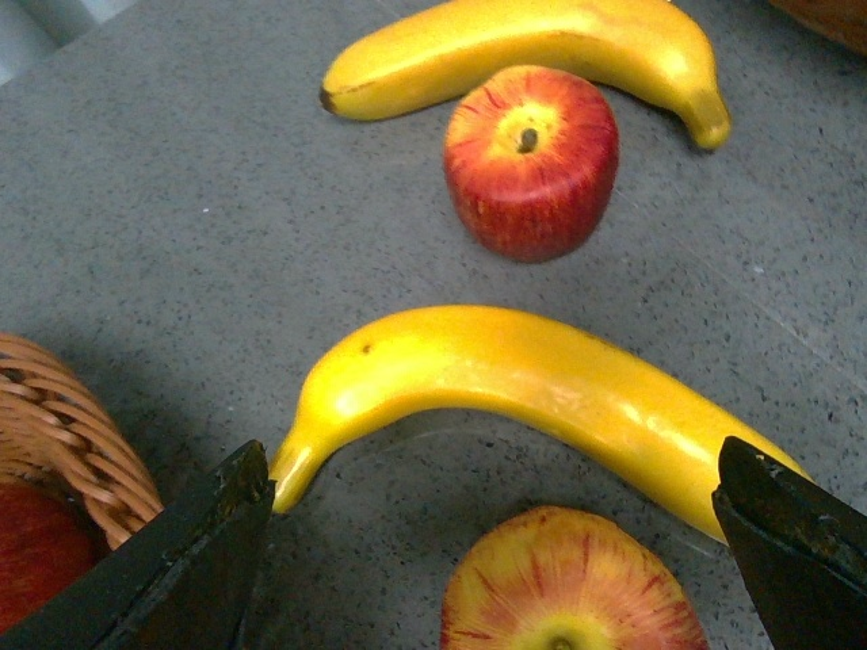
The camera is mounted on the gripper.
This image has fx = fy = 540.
To correct an aim that landed on the yellow banana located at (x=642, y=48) when the deeper red apple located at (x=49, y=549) was the target, which way in the image should it move, right or left?
Options: right | left
left
Someone named the side of the deeper red apple that the yellow banana is on and got it wrong. Which side did they name, left or right?
Options: right | left
left
